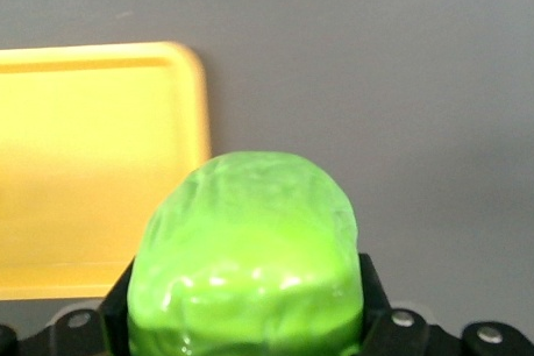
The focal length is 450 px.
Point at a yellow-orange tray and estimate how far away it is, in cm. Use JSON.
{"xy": [69, 139], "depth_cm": 47.6}
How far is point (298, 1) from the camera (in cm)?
45.4
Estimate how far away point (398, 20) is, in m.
0.46
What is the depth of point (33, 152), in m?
0.48
